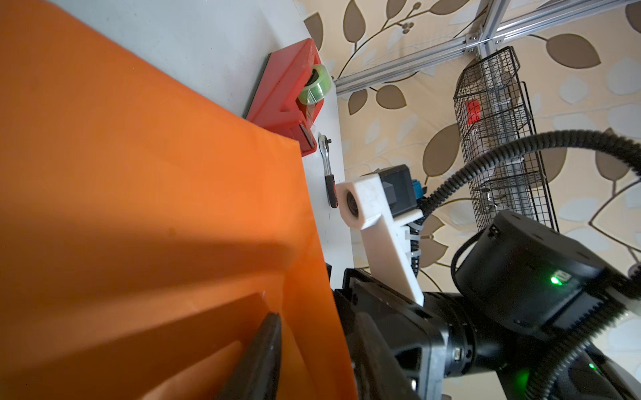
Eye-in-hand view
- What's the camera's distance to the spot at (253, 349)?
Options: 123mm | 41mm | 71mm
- 71mm
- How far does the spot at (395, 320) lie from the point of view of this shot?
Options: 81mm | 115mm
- 115mm
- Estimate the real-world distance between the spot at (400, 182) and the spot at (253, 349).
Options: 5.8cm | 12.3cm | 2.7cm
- 12.3cm
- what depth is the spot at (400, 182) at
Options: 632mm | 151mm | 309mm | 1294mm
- 151mm
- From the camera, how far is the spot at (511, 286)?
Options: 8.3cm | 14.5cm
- 14.5cm
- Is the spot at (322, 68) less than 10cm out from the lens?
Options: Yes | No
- No
